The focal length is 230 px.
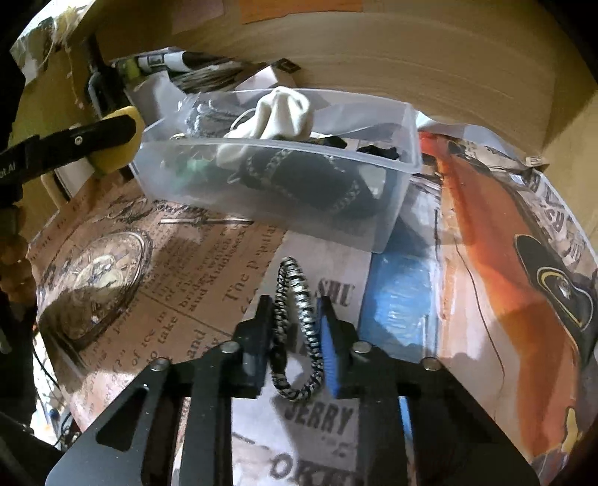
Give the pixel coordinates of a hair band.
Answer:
(297, 329)

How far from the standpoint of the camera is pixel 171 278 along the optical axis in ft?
0.502

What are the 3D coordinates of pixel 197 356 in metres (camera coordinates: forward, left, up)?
(0.110, 0.054, -0.061)

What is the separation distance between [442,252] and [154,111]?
1.347 feet

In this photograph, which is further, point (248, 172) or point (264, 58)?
point (264, 58)

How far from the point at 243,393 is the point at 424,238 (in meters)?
0.160

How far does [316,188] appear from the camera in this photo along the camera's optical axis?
133mm

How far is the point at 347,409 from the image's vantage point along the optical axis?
0.088m

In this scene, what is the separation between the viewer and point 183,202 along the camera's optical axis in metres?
0.208

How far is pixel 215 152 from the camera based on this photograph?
13.9 cm

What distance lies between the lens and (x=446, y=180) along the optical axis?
0.206m

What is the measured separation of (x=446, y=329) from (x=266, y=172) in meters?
0.145

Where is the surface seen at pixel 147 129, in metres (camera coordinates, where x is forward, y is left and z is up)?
(0.185, 0.155, 0.125)

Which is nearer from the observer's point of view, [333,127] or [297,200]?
[297,200]

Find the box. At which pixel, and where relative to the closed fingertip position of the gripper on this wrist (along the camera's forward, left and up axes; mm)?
[407, 165], offset (-32, -55, 77)

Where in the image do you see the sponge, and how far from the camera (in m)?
(116, 153), 0.102 m

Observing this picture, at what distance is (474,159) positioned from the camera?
10.18 inches

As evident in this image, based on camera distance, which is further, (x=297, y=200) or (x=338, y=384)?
(x=297, y=200)

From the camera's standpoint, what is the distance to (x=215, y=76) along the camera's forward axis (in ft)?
0.837

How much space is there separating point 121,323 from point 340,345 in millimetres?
149
